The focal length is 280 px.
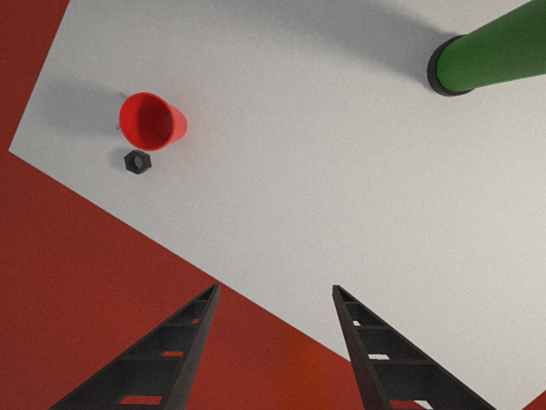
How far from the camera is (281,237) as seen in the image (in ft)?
1.795

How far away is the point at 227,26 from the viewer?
458 millimetres

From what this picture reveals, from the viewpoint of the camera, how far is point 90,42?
1.547 ft

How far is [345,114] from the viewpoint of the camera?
0.485m

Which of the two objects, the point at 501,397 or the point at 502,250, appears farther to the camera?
the point at 501,397

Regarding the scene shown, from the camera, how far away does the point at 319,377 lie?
5.111ft

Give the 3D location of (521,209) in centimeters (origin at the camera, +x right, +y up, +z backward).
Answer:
(46.3, -0.9, -51.5)

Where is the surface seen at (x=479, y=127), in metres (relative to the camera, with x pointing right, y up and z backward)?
(0.361, 0.135, -0.482)

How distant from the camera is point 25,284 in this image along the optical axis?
1.479 meters

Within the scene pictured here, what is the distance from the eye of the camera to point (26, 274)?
1463mm

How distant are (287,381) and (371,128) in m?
1.573

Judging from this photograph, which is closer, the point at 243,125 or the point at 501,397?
the point at 243,125

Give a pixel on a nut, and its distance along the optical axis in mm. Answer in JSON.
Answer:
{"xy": [131, 161], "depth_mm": 511}

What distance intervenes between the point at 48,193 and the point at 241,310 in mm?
1116

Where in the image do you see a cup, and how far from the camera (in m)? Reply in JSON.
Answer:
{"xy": [151, 122], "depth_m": 0.484}

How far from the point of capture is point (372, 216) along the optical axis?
52.9cm

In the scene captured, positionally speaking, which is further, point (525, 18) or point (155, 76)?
point (155, 76)

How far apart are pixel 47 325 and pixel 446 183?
6.602ft

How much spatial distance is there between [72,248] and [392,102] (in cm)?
159.9
